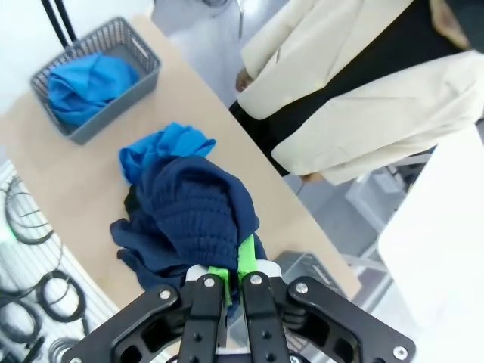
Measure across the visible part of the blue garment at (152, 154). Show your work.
Physical size ≈ 22.0 cm
Endpoints: (121, 167), (204, 133)
Size in pixels = √((204 − 121)² + (167 − 133)²) = 90 px
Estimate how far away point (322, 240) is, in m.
0.841
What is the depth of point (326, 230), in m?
1.889
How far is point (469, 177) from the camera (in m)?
1.173
